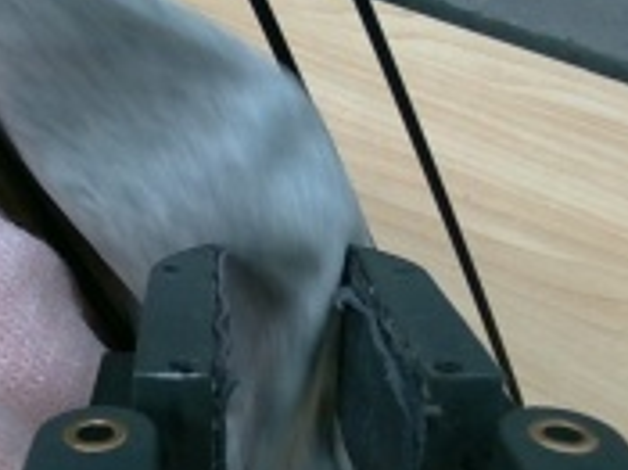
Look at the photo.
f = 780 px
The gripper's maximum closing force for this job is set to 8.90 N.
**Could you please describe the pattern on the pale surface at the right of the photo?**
It has a light wood-grain pattern with fine streaks.

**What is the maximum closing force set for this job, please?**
8.90 N

**How far is the spot at (134, 446) to the grey cloth located at (138, 102)? Report lengths in cm. Leave out the unit.**
5.1

**which of the grey cloth located at (138, 102) and the spot at (134, 446) does the camera see from farther away**
grey cloth located at (138, 102)

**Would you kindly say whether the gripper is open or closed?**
The gripper is partly open, with grey fabric between its jaws.

**If you stretched a string from the spot at (296, 26) straight to the spot at (453, 184), how long would it be? Report lengths in cm. Leave out the unit.**
12.8

**What's the depth of the spot at (296, 26) in this frame? Report lengths in cm. Leave out the unit.**
39.7

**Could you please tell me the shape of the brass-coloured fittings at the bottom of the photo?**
They are round rings with a hole in the middle.

